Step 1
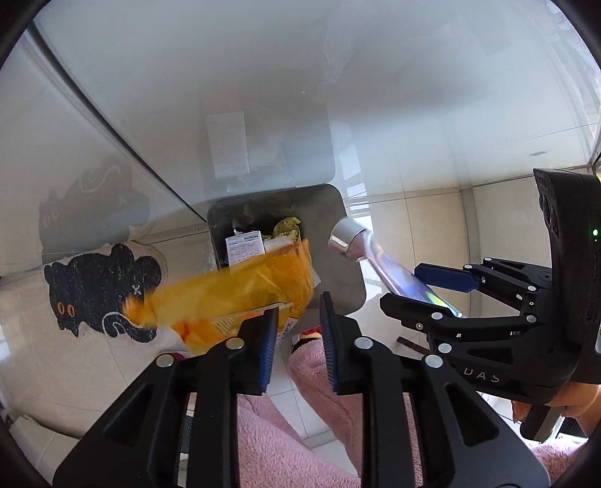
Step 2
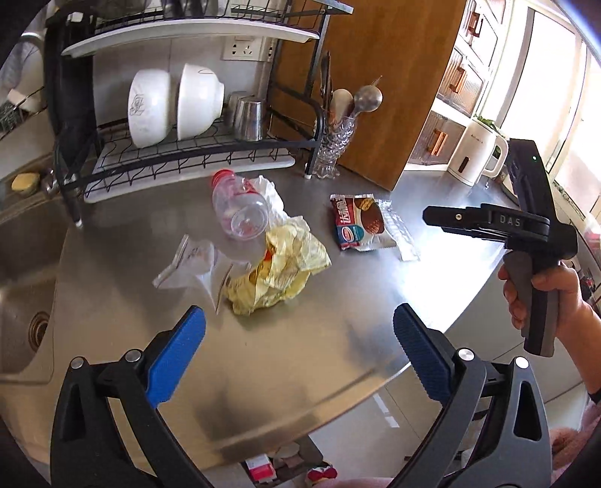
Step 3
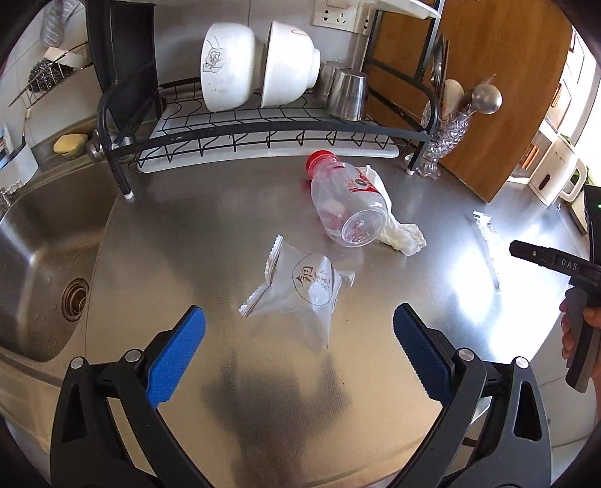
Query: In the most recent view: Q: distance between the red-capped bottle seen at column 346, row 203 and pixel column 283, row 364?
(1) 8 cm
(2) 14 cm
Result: (2) 14 cm
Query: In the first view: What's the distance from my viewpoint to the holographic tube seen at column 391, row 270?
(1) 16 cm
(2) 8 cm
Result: (1) 16 cm
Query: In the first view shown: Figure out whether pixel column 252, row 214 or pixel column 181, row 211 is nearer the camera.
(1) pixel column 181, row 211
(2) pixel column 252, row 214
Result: (1) pixel column 181, row 211
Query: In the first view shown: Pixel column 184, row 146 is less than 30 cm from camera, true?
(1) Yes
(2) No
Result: (1) Yes
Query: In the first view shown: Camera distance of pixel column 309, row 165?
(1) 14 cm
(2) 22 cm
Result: (2) 22 cm
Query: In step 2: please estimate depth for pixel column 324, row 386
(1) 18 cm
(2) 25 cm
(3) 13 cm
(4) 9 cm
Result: (1) 18 cm
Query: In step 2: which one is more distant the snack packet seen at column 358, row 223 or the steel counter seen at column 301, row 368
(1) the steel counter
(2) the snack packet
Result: (2) the snack packet
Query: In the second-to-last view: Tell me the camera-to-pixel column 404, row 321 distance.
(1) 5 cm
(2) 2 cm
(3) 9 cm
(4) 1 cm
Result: (3) 9 cm
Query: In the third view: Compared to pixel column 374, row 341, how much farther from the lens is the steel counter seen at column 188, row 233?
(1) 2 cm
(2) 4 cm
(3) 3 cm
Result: (2) 4 cm
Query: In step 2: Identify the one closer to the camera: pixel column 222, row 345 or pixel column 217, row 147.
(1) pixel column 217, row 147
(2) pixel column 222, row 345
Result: (2) pixel column 222, row 345
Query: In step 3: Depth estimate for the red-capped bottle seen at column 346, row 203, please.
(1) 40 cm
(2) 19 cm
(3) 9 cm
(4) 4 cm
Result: (2) 19 cm
